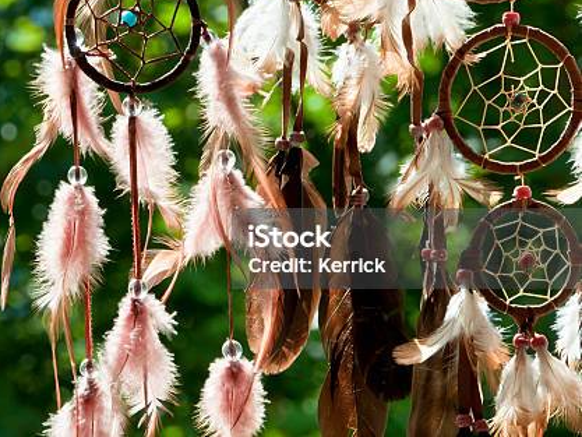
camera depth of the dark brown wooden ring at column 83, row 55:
94.4 centimetres
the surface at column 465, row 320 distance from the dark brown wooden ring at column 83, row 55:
21.3 centimetres
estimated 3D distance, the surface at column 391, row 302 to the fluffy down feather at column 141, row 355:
12.2 centimetres
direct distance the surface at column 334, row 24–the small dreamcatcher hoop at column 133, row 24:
10.7 centimetres
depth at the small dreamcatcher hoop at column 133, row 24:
95.8 centimetres
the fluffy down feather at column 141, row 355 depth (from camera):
94.8 centimetres
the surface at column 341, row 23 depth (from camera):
99.9 centimetres
